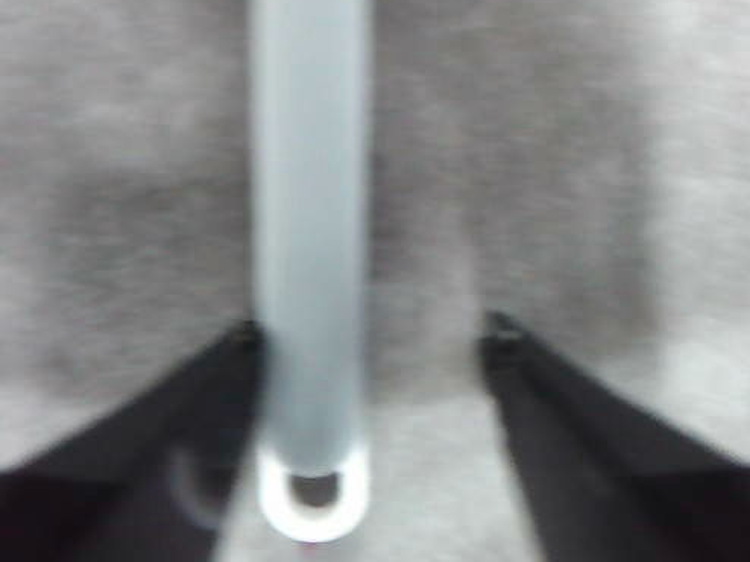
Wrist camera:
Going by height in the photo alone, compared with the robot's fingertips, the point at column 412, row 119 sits higher.
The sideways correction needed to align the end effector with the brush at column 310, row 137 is 1 cm to the left.
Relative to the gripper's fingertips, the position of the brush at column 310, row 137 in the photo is higher.
